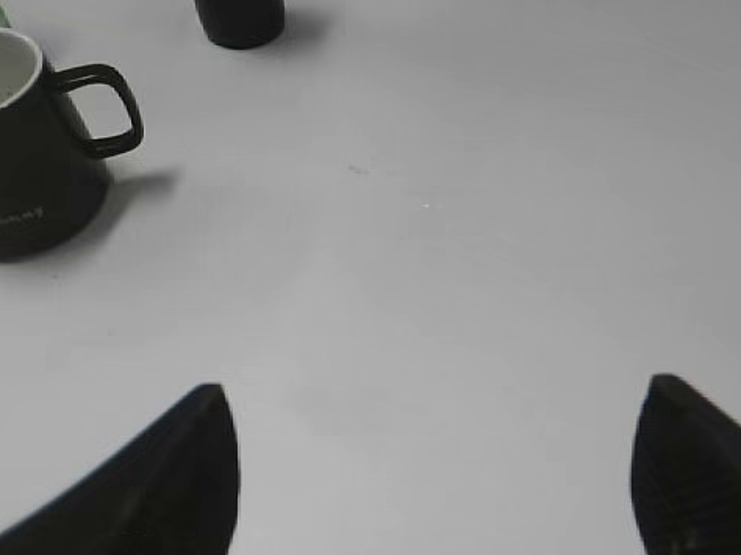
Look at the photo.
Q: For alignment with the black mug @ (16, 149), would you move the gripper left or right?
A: left
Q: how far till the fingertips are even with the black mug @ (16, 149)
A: 26.2 cm
